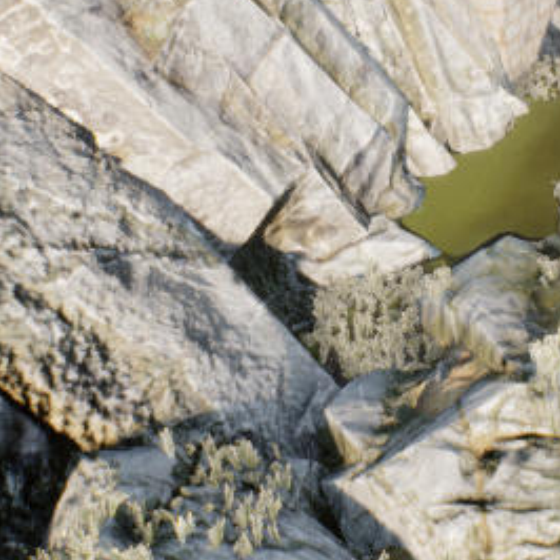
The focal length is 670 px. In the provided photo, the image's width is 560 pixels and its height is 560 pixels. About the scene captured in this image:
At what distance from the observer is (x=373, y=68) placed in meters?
11.4

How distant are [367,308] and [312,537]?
3.91 metres

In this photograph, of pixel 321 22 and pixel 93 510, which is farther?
pixel 321 22

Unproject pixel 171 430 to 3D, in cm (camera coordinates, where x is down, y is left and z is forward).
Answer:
(138, 98, 734)

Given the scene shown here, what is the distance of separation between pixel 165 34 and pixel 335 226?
3.82 m

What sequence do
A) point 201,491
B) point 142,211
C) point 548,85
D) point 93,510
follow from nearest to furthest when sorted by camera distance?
point 93,510, point 201,491, point 142,211, point 548,85

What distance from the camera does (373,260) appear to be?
34.9ft

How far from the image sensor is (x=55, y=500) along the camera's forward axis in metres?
6.87

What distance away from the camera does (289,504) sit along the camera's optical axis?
7081 mm

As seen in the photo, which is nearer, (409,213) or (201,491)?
(201,491)

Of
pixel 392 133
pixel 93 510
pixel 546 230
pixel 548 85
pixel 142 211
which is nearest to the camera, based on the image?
pixel 93 510

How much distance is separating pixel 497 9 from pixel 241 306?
30.4 ft

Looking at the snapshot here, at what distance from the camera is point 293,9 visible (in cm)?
1044

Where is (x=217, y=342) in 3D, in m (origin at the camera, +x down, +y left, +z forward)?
(0.65, 0.66, 8.46)

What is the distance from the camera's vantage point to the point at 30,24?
27.1ft

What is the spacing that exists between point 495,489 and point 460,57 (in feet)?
30.2

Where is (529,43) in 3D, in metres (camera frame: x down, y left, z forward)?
(-5.66, -5.99, 14.84)

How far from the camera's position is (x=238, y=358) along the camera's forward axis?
850 centimetres

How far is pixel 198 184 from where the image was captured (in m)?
9.11

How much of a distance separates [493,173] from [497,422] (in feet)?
21.8

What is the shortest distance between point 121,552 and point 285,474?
1997 millimetres

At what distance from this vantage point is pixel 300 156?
33.1ft

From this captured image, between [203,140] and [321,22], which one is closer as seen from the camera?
[203,140]
